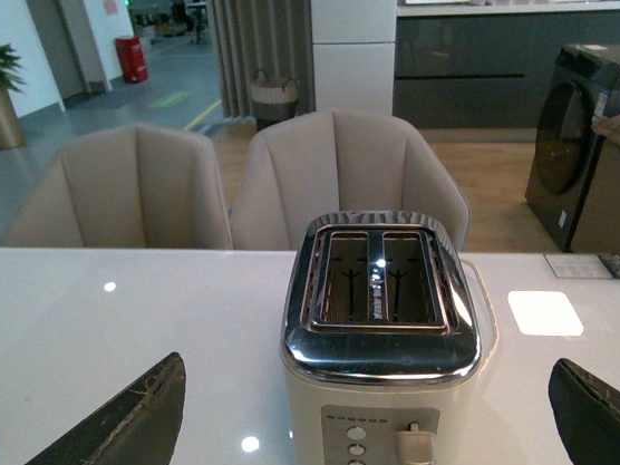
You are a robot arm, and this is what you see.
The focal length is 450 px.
Input: The two-slot toaster seen at (380, 385), left or right of the fingertips, and how much?
(a) 2.6 cm left
(b) 2.6 cm right
Output: b
Input: how far away is the two-slot toaster seen at (380, 385) from the camera in this shot
(a) 29.8 cm
(b) 20.0 cm
(c) 13.4 cm
Output: a
Input: vertical gripper-frame offset to the two-slot toaster seen at (380, 385)?
(a) 14.5 cm down
(b) 14.5 cm up
Output: a
